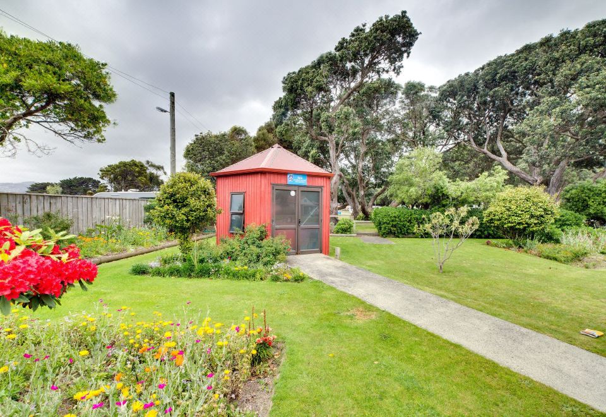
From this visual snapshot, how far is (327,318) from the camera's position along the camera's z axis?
3797 mm

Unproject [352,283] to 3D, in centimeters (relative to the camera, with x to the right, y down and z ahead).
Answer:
(109, 164, 550)

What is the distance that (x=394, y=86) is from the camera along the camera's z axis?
18578 mm

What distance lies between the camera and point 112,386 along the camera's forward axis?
1762 mm

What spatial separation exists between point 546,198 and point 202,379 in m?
13.8

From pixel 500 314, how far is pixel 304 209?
17.6 ft

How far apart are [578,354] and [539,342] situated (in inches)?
13.3

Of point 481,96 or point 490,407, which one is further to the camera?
point 481,96

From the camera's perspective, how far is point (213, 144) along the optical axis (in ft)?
63.2

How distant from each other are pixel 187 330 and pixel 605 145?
23.8 m

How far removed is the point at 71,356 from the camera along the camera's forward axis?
95.1 inches

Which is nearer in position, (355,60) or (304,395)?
(304,395)

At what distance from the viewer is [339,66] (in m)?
17.6

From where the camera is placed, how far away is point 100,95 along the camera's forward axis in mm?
9258

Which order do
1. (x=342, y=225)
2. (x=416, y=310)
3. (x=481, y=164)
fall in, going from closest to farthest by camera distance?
(x=416, y=310) → (x=342, y=225) → (x=481, y=164)

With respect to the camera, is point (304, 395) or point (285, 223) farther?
point (285, 223)

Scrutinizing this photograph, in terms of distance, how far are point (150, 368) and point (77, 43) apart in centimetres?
1153

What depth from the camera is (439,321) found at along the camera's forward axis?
3.75m

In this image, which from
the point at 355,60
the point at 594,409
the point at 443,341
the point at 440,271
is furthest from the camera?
the point at 355,60

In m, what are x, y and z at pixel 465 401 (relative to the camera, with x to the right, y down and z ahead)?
(1.44, 1.71, 2.22)

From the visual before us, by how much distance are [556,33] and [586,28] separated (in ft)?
5.11

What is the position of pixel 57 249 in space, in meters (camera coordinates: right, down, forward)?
(-1.90, 0.32, 1.94)

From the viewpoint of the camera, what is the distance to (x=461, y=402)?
222cm
